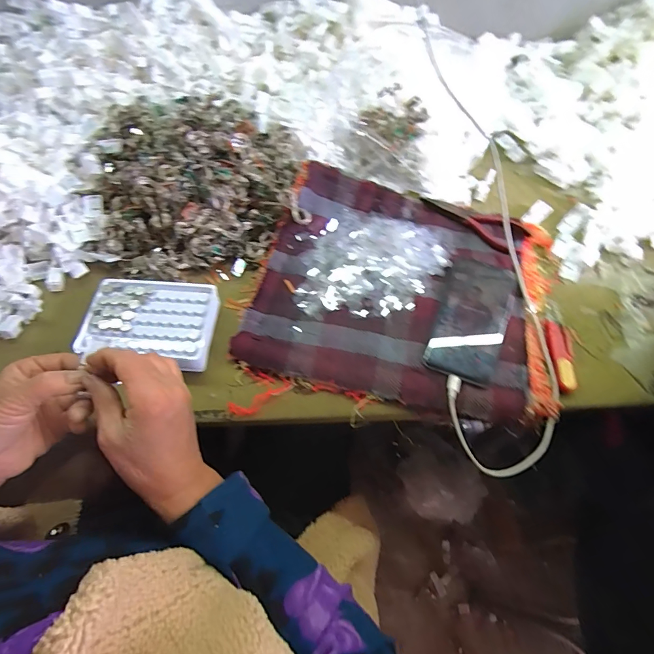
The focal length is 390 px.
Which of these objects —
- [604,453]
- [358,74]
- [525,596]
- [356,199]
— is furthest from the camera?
[525,596]

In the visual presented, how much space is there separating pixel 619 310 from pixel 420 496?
51.4 centimetres

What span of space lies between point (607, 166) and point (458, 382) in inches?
17.88

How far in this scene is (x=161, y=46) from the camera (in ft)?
1.966

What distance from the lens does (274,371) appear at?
424mm

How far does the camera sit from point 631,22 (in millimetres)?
643

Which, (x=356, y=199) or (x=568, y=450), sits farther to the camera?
(x=568, y=450)

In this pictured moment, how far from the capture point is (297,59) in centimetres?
61.5

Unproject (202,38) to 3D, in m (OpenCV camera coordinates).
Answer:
(-0.195, -0.451, 0.610)

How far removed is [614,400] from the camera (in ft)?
1.390

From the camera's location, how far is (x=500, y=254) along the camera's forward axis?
1.631 ft

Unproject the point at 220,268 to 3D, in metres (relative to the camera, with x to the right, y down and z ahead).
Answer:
(-0.135, -0.074, 0.492)

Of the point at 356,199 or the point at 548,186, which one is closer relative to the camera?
the point at 356,199

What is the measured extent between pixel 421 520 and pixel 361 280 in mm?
802

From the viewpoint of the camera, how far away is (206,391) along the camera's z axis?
415 millimetres

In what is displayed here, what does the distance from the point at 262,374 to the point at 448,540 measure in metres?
0.855

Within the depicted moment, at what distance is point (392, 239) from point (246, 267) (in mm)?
185

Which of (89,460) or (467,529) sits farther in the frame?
(467,529)

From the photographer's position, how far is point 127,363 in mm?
294

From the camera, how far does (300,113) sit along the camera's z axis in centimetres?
56.0

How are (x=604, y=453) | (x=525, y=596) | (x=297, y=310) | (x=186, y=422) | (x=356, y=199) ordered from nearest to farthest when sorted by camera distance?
(x=186, y=422) < (x=297, y=310) < (x=356, y=199) < (x=604, y=453) < (x=525, y=596)

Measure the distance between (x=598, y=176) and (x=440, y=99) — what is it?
0.265m

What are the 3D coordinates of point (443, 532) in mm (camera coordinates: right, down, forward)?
(303, 534, 1014)
